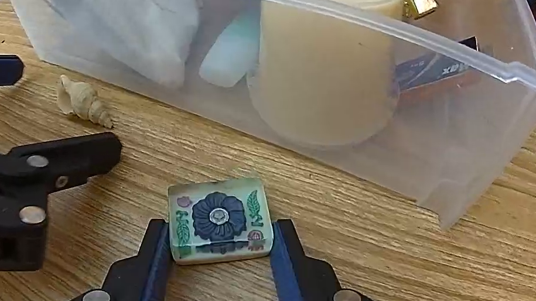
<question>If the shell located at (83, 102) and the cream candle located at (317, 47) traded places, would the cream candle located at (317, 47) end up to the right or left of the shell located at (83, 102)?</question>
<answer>left</answer>
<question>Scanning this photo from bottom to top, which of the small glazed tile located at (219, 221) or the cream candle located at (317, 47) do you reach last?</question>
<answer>the cream candle</answer>
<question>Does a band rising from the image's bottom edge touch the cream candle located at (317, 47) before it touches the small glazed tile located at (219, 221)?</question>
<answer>no</answer>
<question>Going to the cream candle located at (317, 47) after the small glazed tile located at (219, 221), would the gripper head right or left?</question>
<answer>right</answer>
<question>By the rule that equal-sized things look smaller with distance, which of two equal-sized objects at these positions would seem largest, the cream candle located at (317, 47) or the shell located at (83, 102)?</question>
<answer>the cream candle</answer>
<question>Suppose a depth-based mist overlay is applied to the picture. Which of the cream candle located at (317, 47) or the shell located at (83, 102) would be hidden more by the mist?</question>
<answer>the shell</answer>
